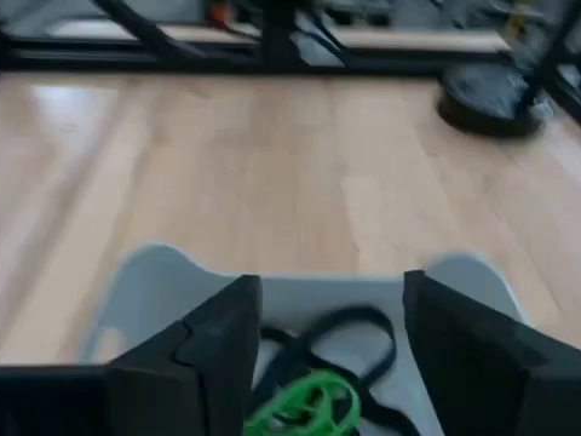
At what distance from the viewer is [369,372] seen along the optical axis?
216 millimetres

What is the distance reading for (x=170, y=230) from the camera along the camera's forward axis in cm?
32.1

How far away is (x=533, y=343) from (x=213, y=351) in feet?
0.171

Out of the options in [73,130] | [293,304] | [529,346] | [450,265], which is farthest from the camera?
[73,130]

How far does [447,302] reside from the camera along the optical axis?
8.2cm

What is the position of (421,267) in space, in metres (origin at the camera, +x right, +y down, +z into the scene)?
(0.102, 0.038, 0.304)

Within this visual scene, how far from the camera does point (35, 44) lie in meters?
0.528

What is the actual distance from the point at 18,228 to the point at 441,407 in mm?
345

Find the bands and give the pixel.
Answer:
[349, 316]

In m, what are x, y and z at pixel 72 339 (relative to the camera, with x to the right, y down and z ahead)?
(-0.140, 0.078, 0.250)

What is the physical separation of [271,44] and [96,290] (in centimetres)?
37.0

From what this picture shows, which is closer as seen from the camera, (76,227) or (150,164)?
(76,227)

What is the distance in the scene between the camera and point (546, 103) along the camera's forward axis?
453mm

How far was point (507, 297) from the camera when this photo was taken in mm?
189

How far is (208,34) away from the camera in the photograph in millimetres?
569

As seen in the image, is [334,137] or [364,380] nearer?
[364,380]

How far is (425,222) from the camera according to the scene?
0.339 m

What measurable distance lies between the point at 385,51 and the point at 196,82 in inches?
10.61
